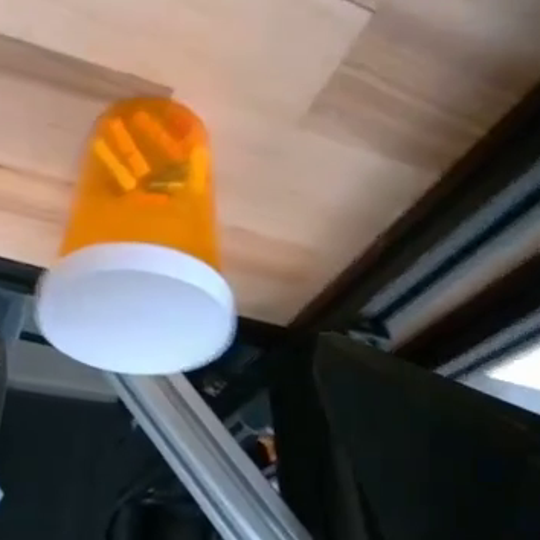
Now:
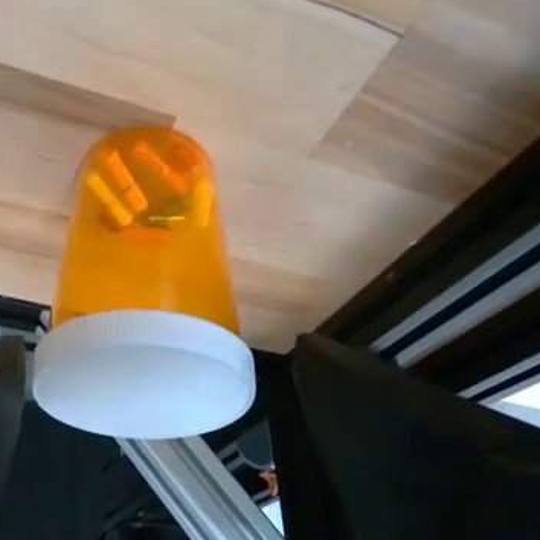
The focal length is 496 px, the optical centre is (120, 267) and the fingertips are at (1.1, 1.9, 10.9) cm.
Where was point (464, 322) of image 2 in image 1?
[454, 291]
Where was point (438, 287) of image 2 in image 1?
[424, 254]
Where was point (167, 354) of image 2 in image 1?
[154, 281]
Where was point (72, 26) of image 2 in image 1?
[78, 4]
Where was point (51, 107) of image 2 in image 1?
[61, 79]
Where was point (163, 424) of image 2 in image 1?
[152, 362]
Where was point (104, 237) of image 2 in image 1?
[109, 200]
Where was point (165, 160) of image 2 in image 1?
[164, 128]
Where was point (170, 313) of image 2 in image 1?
[157, 248]
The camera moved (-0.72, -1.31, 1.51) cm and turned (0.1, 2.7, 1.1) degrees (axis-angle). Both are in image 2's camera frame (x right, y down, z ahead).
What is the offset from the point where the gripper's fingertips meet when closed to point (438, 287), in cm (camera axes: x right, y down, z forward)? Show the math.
Same point in image 1: (424, 254)
Lens distortion: small
With the camera's turn undone = (424, 254) rotated by (-0.1, -2.7, -1.1) degrees = (392, 250)
Shift in x = 392 − 438 = -46 px
Pixels from centre = 392 − 120 = 272 px
Depth = (focal length × move right − pixels from centre × move ahead) ÷ shift = (496 × (-0.72) − 272 × 1.51) ÷ (-46) = (-357.12 − 410.72) ÷ (-46) = -767.84 ÷ (-46) = 16.7 cm
Right of the camera = (x − centre x) × depth ÷ focal length = (438 − 120) × 16.7 ÷ 496 = 10.7 cm
Down from the camera = (y − centre y) × depth ÷ focal length = (287 − 267) × 16.7 ÷ 496 = 0.7 cm
Offset = (right, down, depth) − fingertips = (10.7, 0.7, 16.7) − (1.1, 1.9, 10.9) = (9.6, -1.2, 5.8) cm
Between the fingers? no
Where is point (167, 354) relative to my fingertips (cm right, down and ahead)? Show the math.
Same point in image 1: (154, 281)
Lens distortion: small
With the camera's turn undone = (154, 281) rotated by (-0.1, -2.7, -1.1) degrees = (131, 281)
Shift in y = 281 − 354 = -73 px
Pixels from centre = 281 − 267 = 14 px
Depth = (focal length × move down − pixels from centre × move ahead) ÷ shift = (496 × (-1.31) − 14 × 1.51) ÷ (-73) = (-649.76 − 21.14) ÷ (-73) = -670.9 ÷ (-73) = 9.2 cm
Right of the camera = (x − centre x) × depth ÷ focal length = (167 − 120) × 9.2 ÷ 496 = 0.9 cm
Down from the camera = (y − centre y) × depth ÷ focal length = (354 − 267) × 9.2 ÷ 496 = 1.6 cm
Offset = (right, down, depth) − fingertips = (0.9, 1.6, 9.2) − (1.1, 1.9, 10.9) = (-0.2, -0.3, -1.7) cm
Between the fingers? yes
